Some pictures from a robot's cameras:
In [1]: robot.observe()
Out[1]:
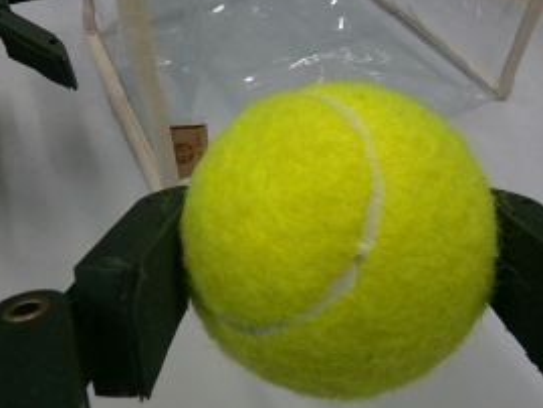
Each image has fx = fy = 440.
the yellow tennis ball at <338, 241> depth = 6.3 cm
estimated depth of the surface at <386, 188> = 6.4 cm
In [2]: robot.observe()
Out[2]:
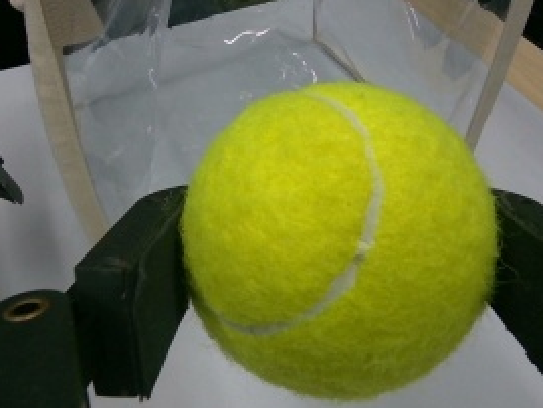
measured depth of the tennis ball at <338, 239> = 6.5 cm
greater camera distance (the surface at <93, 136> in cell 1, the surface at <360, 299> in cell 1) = The surface at <93, 136> in cell 1
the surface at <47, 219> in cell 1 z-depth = 25.3 cm
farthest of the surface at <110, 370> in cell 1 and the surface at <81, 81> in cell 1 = The surface at <81, 81> in cell 1
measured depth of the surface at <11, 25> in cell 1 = 19.7 cm
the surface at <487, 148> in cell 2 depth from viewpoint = 33.3 cm
